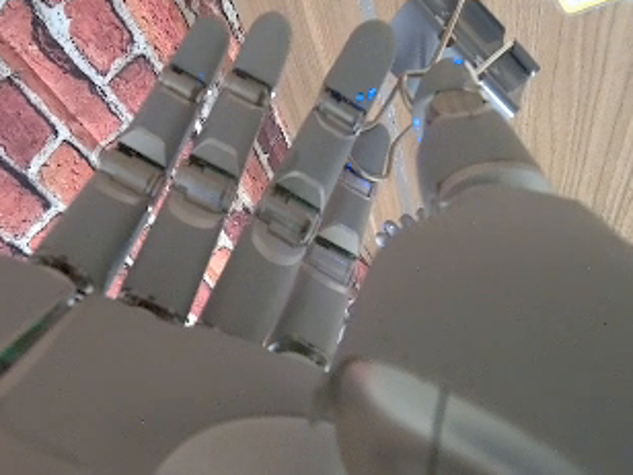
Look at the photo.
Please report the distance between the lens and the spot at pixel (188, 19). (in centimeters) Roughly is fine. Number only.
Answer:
56
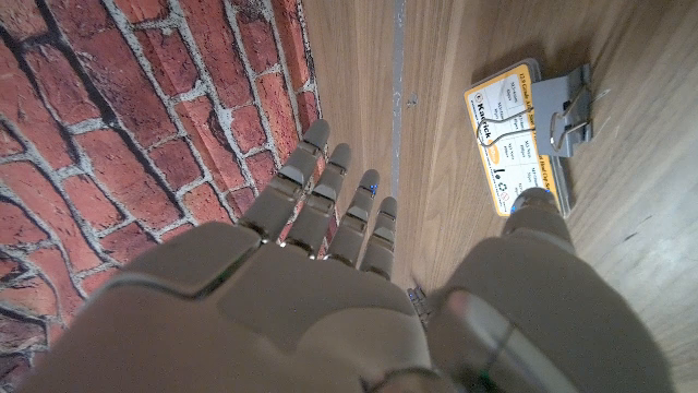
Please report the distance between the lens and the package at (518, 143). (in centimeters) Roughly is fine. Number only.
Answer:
21
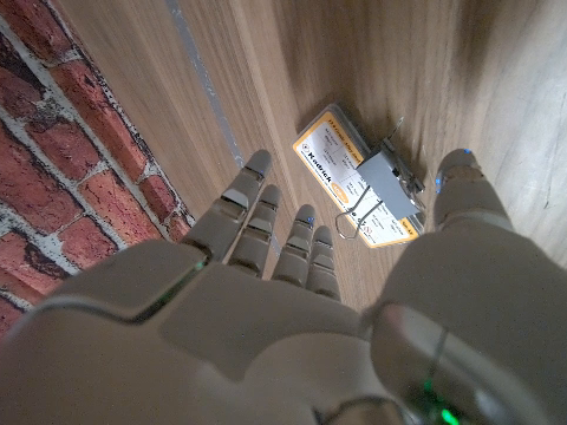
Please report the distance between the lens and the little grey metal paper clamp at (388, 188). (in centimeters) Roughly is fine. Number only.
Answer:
19
